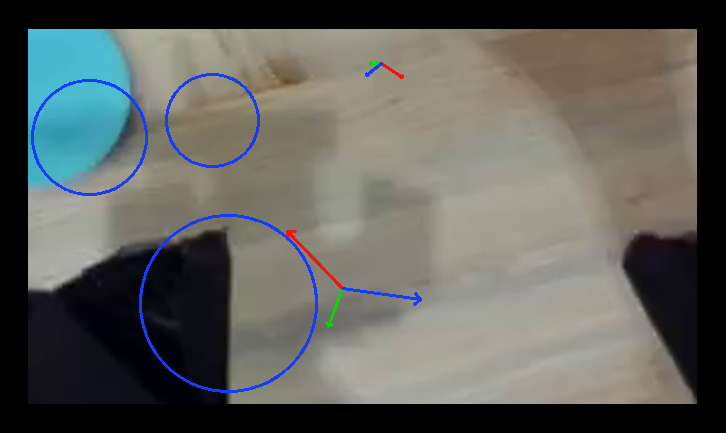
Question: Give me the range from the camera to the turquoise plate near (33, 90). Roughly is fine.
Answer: 51 centimetres

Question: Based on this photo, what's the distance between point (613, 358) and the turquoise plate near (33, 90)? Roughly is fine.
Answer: 40 centimetres

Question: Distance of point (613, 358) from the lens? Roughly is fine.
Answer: 60 centimetres

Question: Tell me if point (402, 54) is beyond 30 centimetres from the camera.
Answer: Yes

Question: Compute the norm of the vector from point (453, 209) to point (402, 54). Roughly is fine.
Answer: 10 centimetres

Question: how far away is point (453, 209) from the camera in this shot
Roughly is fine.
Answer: 58 centimetres

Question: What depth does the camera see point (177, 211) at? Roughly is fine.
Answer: 54 centimetres

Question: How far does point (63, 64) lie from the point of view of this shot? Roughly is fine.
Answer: 51 centimetres

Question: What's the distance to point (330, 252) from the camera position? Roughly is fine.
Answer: 56 centimetres

